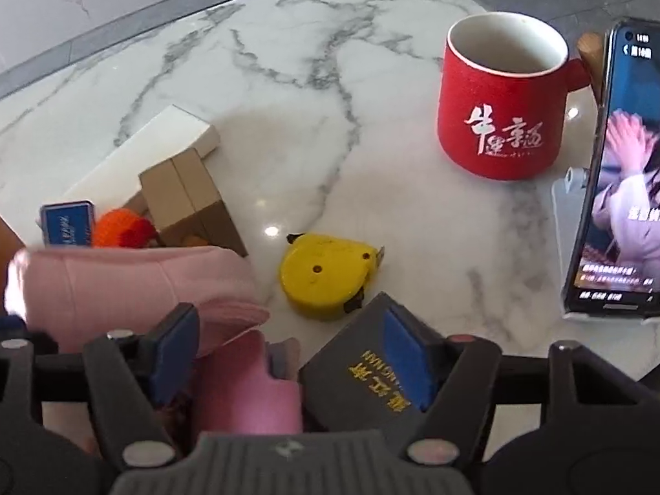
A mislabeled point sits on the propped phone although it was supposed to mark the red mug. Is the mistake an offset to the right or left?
Right
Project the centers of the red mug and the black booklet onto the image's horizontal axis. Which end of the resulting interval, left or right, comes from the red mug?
Right
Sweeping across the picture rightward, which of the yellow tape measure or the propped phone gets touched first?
The yellow tape measure
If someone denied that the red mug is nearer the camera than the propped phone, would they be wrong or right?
Right
